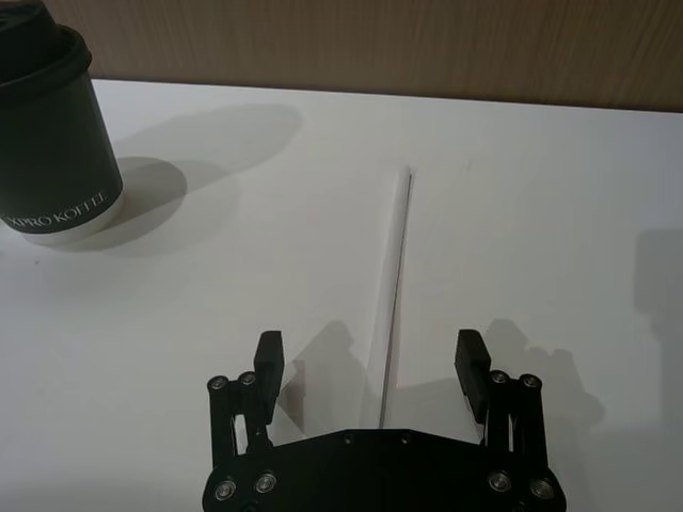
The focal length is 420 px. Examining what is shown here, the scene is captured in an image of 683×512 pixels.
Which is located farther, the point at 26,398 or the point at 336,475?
the point at 26,398

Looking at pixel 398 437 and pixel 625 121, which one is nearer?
pixel 398 437

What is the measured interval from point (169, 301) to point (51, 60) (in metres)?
0.123

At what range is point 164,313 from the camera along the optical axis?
209 mm

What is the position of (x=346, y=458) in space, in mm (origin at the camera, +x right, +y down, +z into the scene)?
(1, 53, 109)

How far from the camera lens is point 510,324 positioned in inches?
8.14

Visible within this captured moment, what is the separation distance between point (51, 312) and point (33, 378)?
3.6 centimetres

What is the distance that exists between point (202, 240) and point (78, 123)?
0.084m

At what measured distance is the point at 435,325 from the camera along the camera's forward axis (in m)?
0.206

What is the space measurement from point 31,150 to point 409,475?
0.693 ft

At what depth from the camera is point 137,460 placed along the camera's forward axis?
163mm

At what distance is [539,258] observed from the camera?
23.8 centimetres

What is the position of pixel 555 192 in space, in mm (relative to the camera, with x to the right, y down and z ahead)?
(141, -43, 278)

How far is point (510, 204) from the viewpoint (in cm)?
27.0

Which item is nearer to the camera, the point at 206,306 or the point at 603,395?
the point at 603,395

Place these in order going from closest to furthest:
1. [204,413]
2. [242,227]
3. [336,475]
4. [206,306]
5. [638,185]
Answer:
[336,475] < [204,413] < [206,306] < [242,227] < [638,185]

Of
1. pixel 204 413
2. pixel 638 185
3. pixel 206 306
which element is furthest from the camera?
pixel 638 185

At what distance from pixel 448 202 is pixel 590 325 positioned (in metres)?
0.109

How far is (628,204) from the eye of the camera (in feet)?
0.888

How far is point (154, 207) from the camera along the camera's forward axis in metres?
0.263

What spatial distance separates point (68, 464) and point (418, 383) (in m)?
0.145

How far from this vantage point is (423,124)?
0.334 meters

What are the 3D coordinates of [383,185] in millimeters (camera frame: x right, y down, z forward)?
(27, -48, 282)
